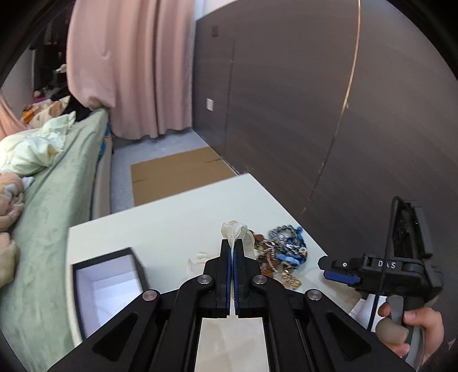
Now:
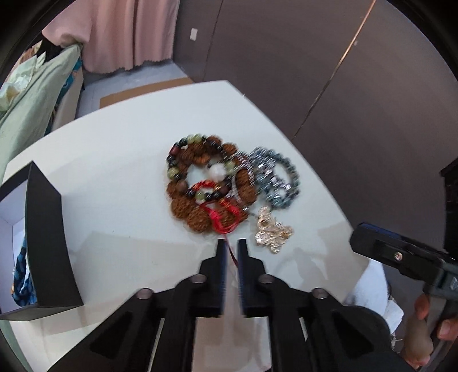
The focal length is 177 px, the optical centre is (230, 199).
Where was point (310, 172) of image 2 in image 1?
[313, 243]
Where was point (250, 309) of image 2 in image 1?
on the gripper
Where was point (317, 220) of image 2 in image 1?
[318, 275]
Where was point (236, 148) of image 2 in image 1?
[263, 237]
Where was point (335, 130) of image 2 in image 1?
[341, 189]
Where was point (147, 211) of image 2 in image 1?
hidden
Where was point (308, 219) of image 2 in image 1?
[311, 275]
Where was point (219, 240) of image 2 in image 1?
hidden
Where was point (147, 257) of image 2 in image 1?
hidden
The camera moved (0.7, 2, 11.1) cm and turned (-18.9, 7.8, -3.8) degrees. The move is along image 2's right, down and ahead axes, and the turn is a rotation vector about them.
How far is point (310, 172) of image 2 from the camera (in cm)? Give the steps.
Match in image 1: (313, 243)
Lens distortion: too large to triangulate
Estimated depth: about 19.8 cm
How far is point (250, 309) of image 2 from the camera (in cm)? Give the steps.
Match in image 1: it moves with the camera, so can't triangulate
Estimated depth: about 6.6 cm
